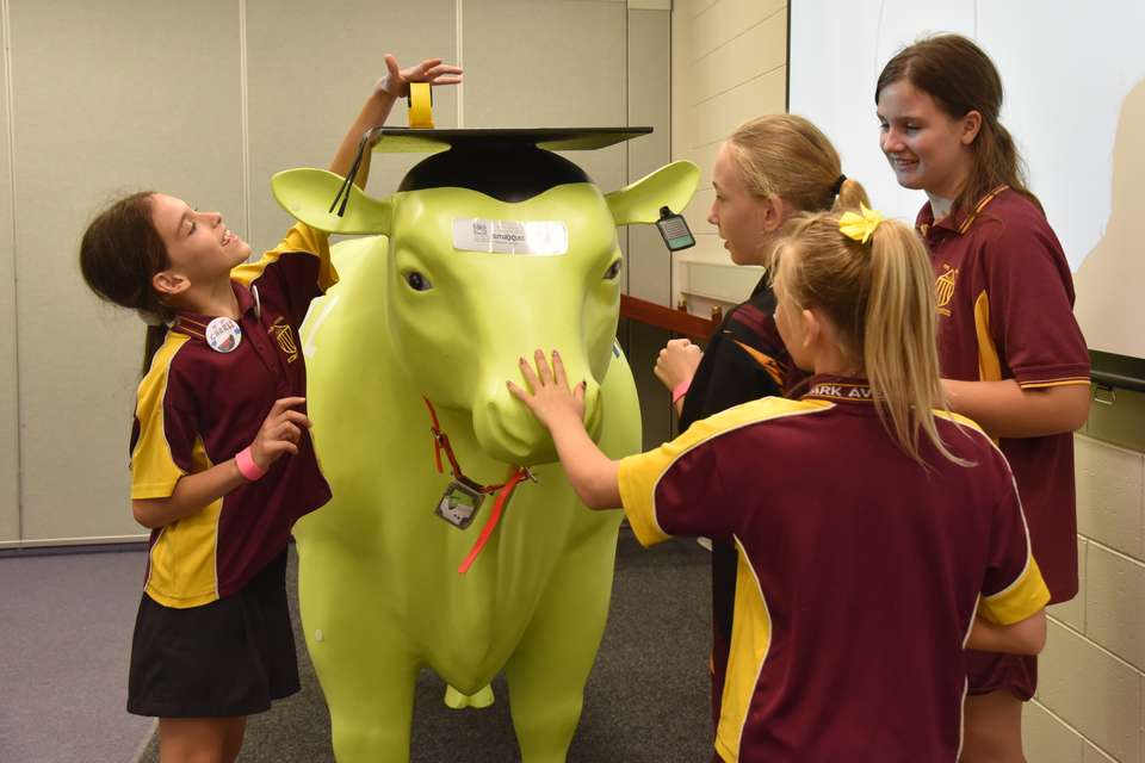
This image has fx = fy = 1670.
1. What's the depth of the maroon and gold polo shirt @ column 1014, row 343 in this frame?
2.595 m.
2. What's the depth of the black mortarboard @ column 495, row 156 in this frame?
2.559 m.
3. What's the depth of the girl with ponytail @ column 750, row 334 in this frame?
2.491 m.
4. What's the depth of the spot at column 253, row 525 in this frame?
2.747 m.
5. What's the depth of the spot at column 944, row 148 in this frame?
2.752 m.
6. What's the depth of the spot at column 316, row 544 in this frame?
2.844 m.
